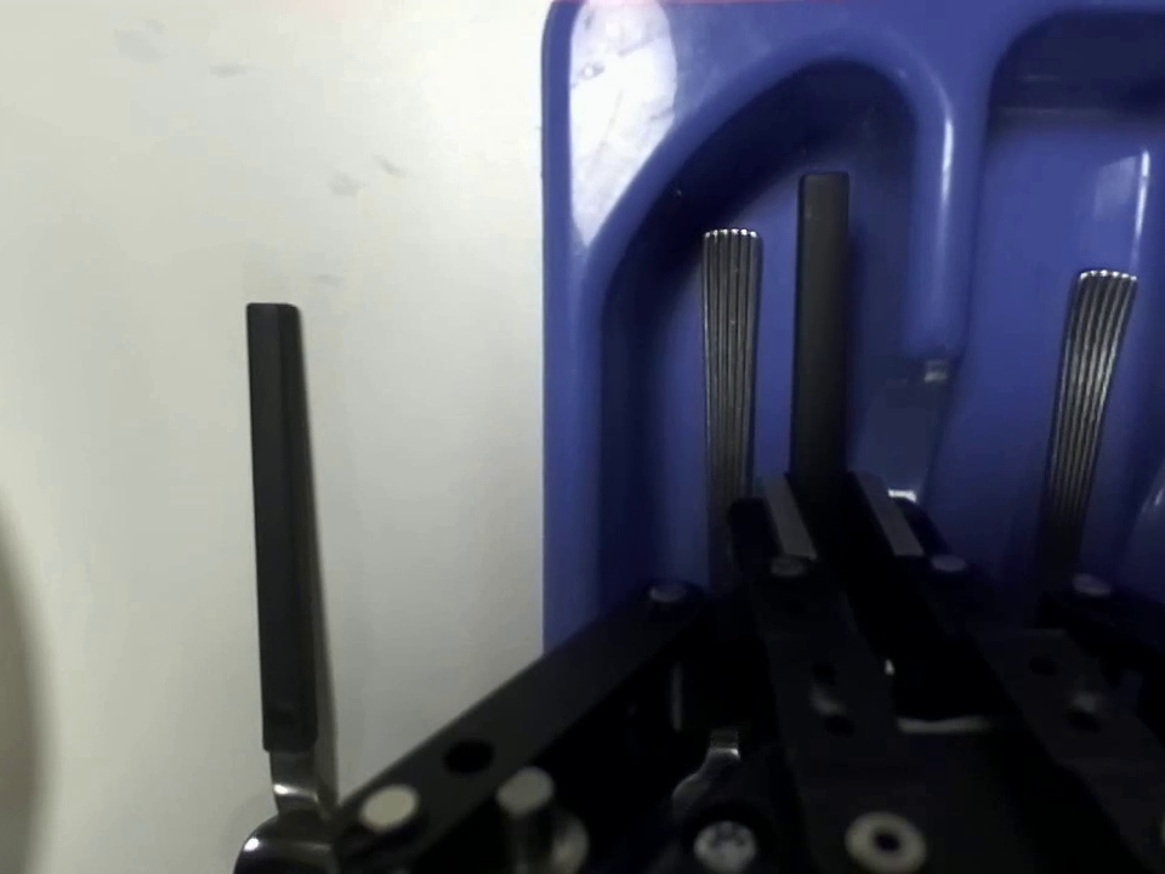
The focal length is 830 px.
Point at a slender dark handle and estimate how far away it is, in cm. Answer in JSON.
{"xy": [277, 372], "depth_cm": 20.0}
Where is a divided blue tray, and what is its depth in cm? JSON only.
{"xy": [1144, 137], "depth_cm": 18.4}
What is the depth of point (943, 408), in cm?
17.3
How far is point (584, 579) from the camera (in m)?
0.17
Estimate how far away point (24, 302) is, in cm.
20.6
